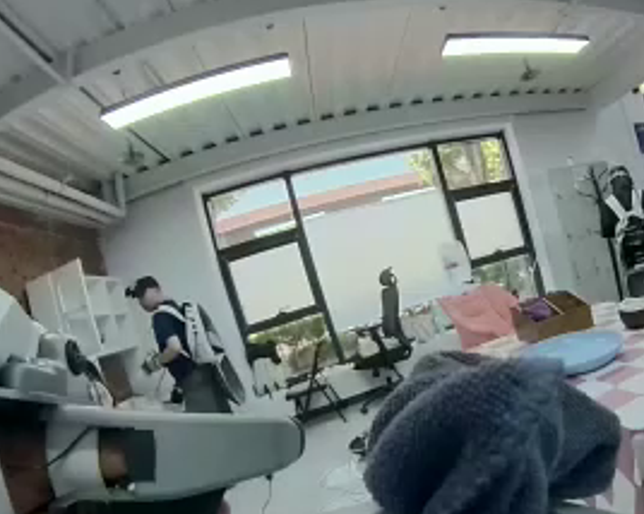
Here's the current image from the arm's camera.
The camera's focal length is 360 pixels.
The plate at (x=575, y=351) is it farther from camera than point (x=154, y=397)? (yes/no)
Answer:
no
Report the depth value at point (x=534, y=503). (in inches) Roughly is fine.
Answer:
2 inches
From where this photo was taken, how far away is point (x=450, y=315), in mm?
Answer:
2686 millimetres
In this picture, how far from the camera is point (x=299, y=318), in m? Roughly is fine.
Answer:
4.10 metres
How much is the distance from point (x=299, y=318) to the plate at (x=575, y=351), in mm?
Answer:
3545 millimetres
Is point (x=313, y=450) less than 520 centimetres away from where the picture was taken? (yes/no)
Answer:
yes
